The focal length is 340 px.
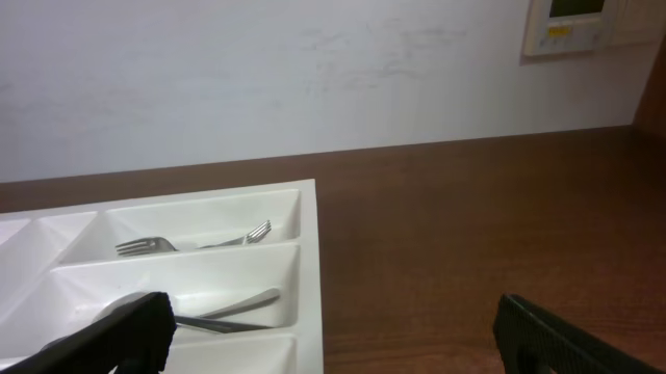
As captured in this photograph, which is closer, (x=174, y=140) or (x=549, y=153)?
(x=549, y=153)

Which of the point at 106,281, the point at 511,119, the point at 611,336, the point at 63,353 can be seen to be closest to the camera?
the point at 63,353

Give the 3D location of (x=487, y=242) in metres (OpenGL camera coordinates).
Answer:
(0.172, -0.062, -0.367)

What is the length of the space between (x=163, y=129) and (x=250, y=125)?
15.4 cm

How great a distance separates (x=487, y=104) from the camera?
587 mm

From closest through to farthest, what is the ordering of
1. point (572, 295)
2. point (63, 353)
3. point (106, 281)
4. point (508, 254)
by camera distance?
point (63, 353) → point (572, 295) → point (106, 281) → point (508, 254)

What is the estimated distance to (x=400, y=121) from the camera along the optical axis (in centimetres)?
59.9

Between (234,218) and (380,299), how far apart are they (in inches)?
8.07

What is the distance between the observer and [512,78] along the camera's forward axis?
1.853ft

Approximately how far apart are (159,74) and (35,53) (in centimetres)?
19.0

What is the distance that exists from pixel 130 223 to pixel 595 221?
0.548 metres

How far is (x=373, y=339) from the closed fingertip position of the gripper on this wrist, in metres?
0.205

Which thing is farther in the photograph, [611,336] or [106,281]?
[106,281]

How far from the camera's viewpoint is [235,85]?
56.3 cm

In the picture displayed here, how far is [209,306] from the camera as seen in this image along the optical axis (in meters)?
0.320

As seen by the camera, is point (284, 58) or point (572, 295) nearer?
point (572, 295)

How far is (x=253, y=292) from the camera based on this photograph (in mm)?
333

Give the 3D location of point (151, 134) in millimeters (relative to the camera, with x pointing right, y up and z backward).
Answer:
(-319, 92, -601)

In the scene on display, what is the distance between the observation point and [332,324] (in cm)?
29.1

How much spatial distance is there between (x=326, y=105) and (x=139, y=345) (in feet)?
1.753

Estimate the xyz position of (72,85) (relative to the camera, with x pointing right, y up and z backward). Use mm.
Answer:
(-429, 167, -556)

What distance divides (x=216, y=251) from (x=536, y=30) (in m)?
0.566

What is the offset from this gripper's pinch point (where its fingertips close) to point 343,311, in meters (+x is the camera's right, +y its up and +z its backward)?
(0.013, -0.078, -0.208)

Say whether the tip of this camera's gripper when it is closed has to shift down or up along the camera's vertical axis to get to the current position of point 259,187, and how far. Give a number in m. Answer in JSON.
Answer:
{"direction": "up", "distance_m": 0.033}

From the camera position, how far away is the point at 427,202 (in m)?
0.449

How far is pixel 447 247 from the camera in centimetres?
36.6

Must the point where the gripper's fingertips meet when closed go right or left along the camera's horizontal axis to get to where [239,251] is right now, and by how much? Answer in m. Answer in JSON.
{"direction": "left", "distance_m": 0.085}
